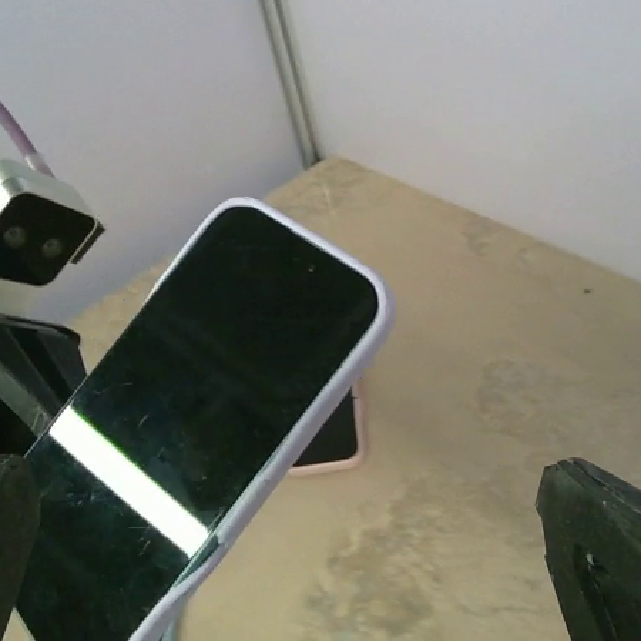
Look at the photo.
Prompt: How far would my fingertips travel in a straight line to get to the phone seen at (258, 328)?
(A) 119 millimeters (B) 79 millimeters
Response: (B)

